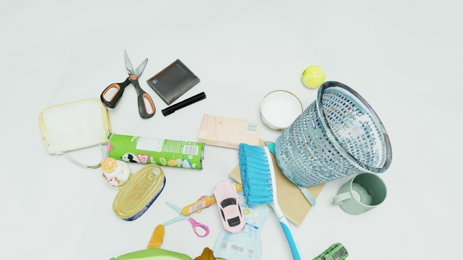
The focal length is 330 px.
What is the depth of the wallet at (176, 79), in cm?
95.0
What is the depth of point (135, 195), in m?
0.778
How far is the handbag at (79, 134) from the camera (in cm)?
85.9
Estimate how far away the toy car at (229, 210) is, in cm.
76.2
